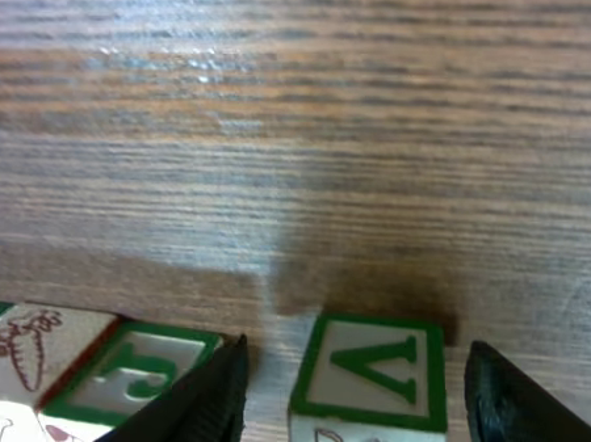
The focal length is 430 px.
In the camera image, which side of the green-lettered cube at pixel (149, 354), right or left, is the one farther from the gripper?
left
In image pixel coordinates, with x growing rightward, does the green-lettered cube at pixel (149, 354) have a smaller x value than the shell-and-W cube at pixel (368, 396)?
yes
